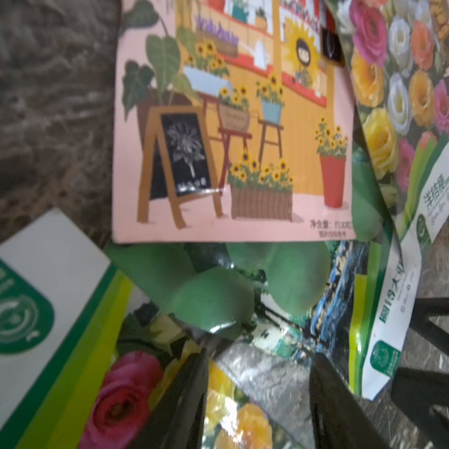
The distance separating the flower packet near x=235, y=105 from the fingertips is 0.093 m.
